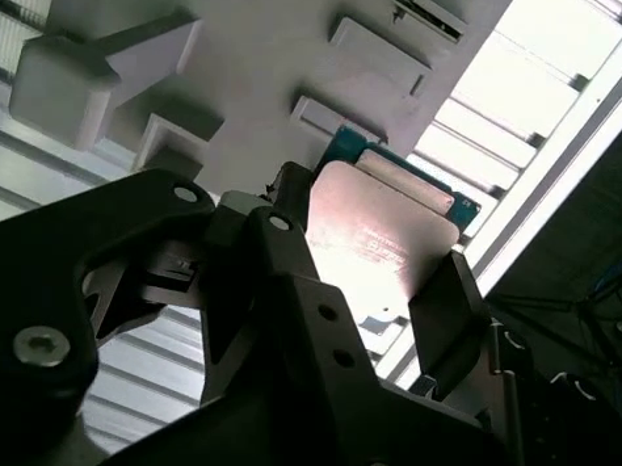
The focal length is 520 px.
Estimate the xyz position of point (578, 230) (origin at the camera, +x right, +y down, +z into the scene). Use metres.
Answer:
(0.656, -0.007, 1.245)

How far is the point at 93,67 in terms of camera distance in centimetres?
17.8

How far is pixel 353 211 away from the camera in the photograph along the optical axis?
140 mm

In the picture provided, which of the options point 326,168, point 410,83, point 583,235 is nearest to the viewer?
point 326,168

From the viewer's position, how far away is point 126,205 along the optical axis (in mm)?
97

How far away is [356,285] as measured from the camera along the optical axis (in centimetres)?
15.1

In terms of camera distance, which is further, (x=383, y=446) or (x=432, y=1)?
(x=432, y=1)

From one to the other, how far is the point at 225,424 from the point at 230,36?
267mm

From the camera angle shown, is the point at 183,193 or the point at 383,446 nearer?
the point at 383,446

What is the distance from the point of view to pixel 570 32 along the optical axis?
28.8 cm

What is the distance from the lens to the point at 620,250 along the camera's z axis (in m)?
1.261

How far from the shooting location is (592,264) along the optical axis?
128.6cm

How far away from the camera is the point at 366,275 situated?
15.0cm

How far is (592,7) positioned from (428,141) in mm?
113

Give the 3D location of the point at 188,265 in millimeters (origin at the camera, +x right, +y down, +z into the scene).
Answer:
(-25, 7, 106)

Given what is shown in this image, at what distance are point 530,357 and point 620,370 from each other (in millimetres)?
1082

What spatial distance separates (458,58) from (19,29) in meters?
0.252

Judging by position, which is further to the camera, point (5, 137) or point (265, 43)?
point (5, 137)

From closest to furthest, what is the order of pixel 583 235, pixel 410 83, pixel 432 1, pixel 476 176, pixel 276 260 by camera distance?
1. pixel 276 260
2. pixel 432 1
3. pixel 410 83
4. pixel 476 176
5. pixel 583 235

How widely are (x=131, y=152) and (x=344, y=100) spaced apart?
141mm

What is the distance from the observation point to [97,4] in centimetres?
29.6

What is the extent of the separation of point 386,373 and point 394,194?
11.89 inches

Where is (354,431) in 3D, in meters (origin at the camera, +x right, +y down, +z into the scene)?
(0.006, 0.026, 0.066)
